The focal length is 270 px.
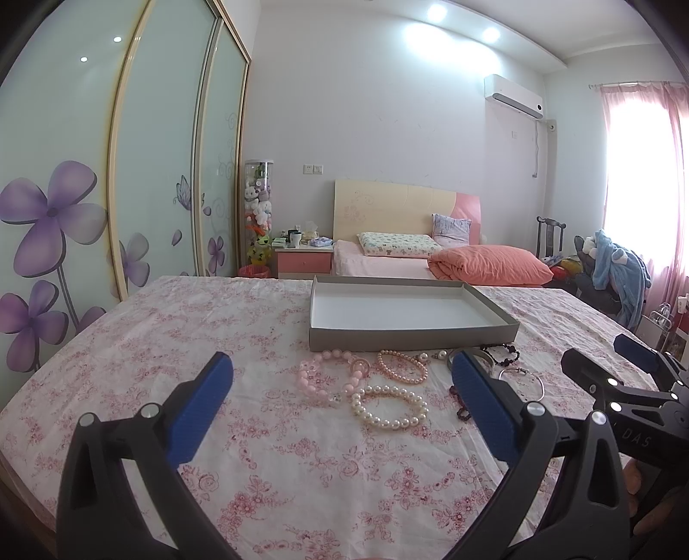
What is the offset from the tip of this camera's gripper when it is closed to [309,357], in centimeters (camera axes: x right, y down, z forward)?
(-4.3, 6.3, 19.5)

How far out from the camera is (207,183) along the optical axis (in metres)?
1.546

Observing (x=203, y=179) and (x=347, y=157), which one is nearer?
(x=203, y=179)

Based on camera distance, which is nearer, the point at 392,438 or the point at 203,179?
the point at 392,438

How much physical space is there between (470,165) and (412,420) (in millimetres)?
2816

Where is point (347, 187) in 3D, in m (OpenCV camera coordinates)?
(0.034, -0.840, 2.279)

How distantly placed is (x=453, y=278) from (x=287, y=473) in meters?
1.490

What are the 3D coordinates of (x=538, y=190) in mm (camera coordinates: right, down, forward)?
(2444, -1132, 2500)

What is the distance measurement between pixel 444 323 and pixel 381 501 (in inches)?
13.01

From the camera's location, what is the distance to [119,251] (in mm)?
700

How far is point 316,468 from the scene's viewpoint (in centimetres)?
17.5

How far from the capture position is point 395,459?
18.6 centimetres

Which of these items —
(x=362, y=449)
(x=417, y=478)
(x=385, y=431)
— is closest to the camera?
(x=417, y=478)

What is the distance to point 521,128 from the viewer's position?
2.231m

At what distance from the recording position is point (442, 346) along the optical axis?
0.351m

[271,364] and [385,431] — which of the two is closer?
[385,431]

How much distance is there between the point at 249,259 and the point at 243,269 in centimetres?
15.6

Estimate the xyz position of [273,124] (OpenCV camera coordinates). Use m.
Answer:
(-0.642, -1.443, 2.069)

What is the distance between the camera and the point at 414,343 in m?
0.344

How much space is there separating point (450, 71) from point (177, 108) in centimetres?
262.5

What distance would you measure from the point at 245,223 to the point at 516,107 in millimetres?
3249

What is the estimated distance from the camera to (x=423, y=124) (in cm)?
218.5

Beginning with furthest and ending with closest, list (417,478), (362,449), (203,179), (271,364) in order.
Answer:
(203,179)
(271,364)
(362,449)
(417,478)

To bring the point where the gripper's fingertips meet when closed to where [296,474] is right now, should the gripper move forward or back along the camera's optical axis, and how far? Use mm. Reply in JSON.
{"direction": "forward", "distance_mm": 37}

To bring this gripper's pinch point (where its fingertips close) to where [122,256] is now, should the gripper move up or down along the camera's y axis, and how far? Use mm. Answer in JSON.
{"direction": "up", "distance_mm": 133}

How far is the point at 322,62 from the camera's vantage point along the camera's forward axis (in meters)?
1.895

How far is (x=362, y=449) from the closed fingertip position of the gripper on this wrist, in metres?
0.132
